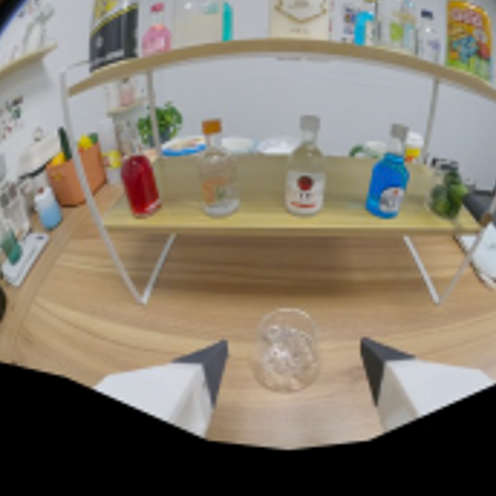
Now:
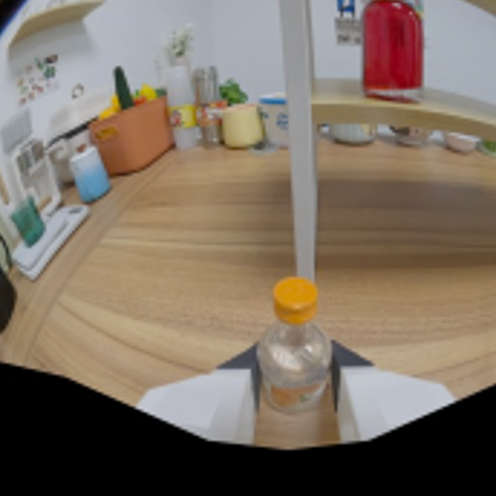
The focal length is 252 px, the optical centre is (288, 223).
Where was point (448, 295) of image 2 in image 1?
[223, 312]
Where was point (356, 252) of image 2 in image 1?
[180, 278]
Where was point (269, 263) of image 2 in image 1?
[134, 282]
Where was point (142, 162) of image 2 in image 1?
[83, 198]
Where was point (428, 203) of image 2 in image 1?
[254, 240]
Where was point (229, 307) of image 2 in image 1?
[110, 305]
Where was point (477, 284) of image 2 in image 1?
[252, 308]
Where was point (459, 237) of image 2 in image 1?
[262, 271]
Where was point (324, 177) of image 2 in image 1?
hidden
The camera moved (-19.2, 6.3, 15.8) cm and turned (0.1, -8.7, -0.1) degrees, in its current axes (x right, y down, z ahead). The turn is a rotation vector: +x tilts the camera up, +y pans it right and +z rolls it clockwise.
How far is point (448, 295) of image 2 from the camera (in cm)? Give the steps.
Same point in image 1: (223, 312)
Lens distortion: too large to triangulate
Estimated depth: about 19.6 cm
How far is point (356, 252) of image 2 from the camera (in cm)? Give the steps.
Same point in image 1: (180, 278)
Lens distortion: too large to triangulate
Estimated depth: about 25.6 cm
